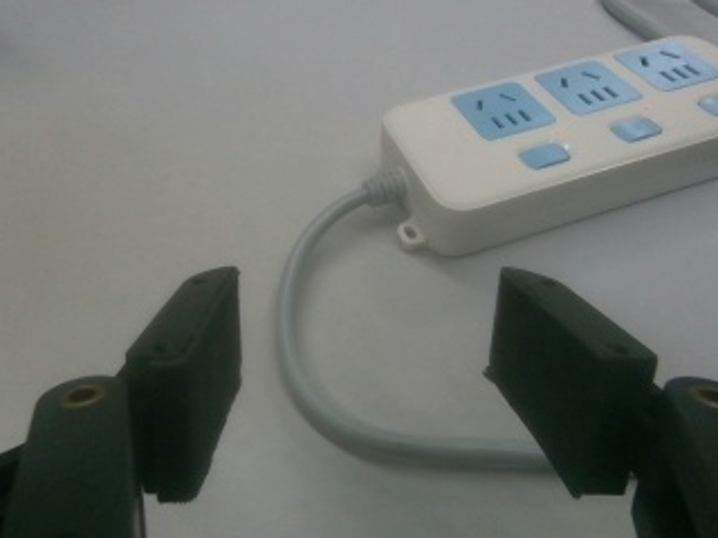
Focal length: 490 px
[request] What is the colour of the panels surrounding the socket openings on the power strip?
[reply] Light blue
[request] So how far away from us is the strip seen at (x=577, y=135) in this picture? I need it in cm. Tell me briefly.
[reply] Roughly 20.3 cm from the viewpoint.
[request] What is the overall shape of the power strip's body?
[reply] Long and rectangular, with rounded corners
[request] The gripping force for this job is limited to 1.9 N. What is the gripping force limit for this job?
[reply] The gripping force limit is 1.9 N.
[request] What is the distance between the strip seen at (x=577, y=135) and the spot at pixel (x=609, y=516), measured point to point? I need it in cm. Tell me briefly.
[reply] About 13.9 cm, straight-line.
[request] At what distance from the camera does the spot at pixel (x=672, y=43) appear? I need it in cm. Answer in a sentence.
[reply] I'd estimate 24.2 cm.
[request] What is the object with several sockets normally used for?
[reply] Supplying electricity to several devices
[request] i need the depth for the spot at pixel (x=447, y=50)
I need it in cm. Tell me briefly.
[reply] 30.1 cm from the camera.
